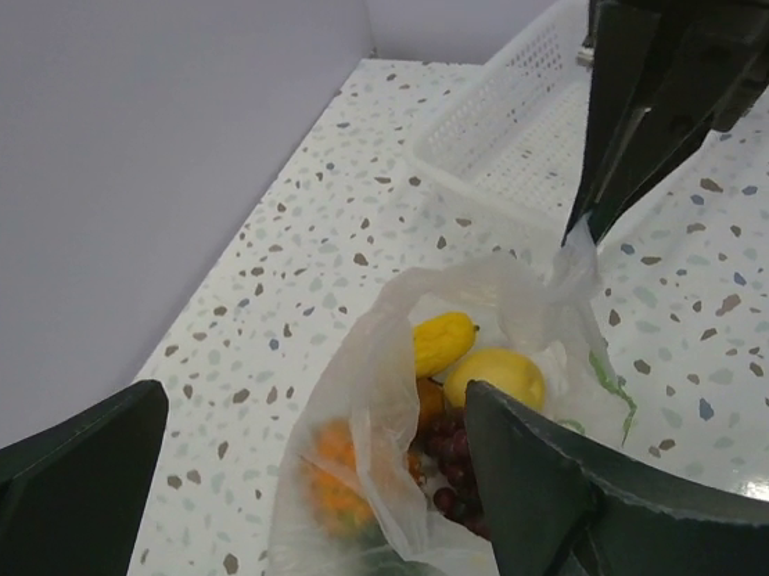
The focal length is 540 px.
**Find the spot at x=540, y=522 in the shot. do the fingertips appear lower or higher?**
Higher

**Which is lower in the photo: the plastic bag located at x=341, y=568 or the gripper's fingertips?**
The plastic bag located at x=341, y=568

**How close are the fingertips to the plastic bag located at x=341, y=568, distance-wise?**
Roughly 33.4 cm

